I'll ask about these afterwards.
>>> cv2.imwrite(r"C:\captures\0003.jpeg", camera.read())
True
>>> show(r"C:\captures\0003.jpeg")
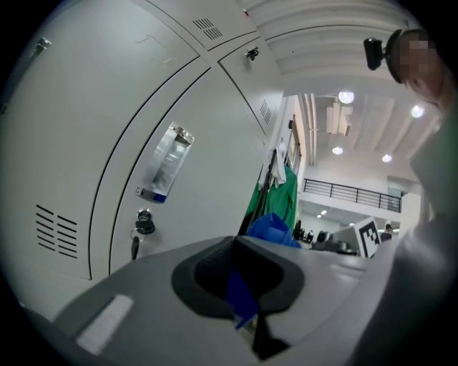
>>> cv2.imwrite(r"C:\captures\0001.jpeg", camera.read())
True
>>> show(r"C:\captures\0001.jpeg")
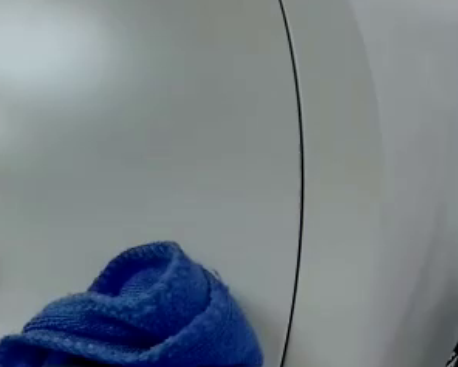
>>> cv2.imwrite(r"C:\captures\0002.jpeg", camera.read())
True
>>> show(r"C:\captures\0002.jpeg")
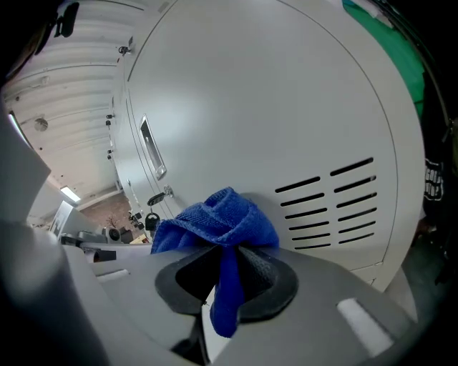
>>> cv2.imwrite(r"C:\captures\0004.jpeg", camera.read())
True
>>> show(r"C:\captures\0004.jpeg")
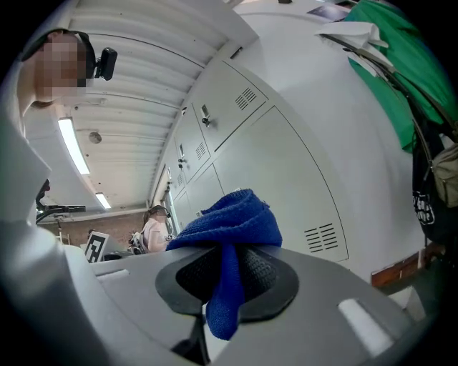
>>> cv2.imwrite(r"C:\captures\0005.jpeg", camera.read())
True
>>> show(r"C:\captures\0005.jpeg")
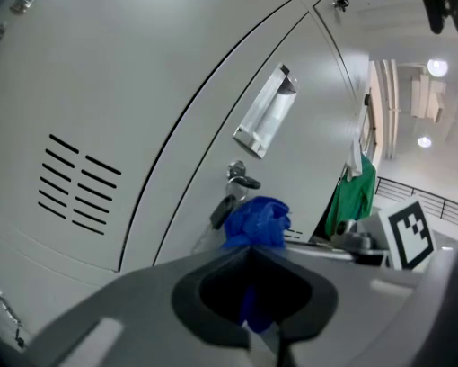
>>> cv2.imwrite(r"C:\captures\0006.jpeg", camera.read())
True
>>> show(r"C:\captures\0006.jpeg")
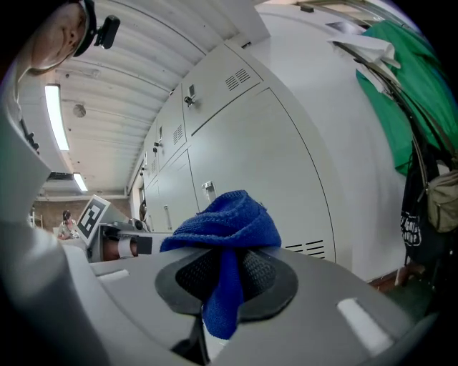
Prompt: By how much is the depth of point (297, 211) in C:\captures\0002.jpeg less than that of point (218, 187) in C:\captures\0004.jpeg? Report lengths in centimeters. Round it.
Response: 35 cm

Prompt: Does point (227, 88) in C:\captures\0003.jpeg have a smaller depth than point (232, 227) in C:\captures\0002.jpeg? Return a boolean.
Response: false

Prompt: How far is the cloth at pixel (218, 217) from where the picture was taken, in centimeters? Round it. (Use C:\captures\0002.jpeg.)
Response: 8 cm

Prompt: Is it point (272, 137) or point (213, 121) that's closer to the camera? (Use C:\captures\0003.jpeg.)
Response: point (213, 121)

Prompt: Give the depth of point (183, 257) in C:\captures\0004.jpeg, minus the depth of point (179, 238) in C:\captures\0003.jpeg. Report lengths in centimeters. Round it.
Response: -11 cm

